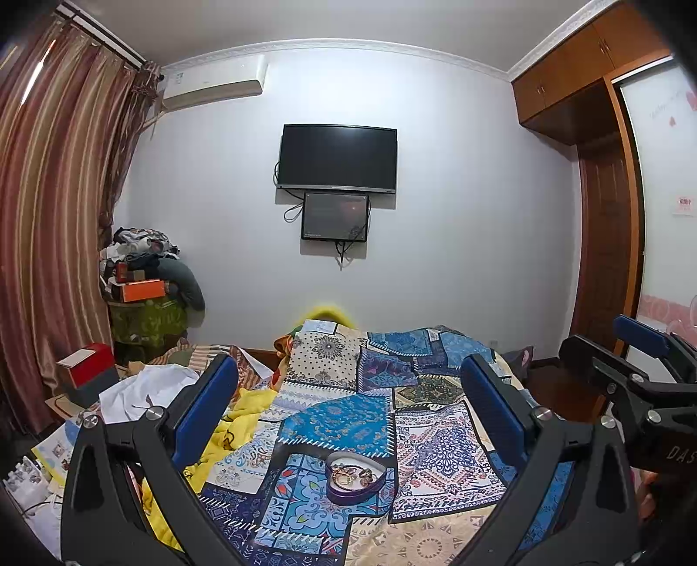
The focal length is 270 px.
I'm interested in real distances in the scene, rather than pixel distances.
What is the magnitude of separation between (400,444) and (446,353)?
57.1cm

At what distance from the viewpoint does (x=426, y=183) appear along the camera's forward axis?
5.360 feet

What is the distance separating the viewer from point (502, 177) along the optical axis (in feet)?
5.372

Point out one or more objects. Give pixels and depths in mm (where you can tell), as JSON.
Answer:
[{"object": "cluttered stool", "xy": [148, 313], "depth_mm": 1213}, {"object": "wardrobe", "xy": [610, 217]}, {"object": "red box", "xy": [89, 363]}, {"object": "patterned bedspread", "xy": [340, 418], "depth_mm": 519}, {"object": "purple heart-shaped jewelry box", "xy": [355, 479], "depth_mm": 332}, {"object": "TV", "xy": [338, 159], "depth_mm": 1534}]

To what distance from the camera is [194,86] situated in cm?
133.2

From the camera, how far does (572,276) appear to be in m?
1.756

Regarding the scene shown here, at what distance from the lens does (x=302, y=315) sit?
1.731 m

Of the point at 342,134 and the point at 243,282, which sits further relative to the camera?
the point at 243,282

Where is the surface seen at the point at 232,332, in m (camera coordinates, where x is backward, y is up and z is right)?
(-1.728, -0.362, -0.821)

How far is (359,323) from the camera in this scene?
1.753 m

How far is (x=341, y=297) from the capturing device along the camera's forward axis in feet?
5.652

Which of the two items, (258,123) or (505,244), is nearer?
(258,123)

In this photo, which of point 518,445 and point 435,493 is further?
point 435,493

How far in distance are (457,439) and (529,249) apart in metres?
1.851

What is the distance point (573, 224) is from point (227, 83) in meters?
2.976

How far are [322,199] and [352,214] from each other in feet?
0.666

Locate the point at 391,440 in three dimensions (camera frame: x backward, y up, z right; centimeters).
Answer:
(-45.1, -31.1, 8.2)

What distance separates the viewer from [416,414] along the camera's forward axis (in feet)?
1.732
